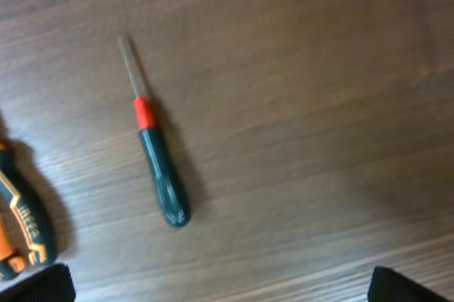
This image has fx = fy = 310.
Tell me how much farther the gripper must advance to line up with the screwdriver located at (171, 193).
Around 120 mm forward.
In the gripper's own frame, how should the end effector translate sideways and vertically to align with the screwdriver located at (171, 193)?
It's 37 mm left and 36 mm down.
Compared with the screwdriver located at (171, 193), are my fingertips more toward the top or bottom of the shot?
The fingertips are closer to the bottom edge than the screwdriver located at (171, 193).
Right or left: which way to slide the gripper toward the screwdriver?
Pretty sure it's left.
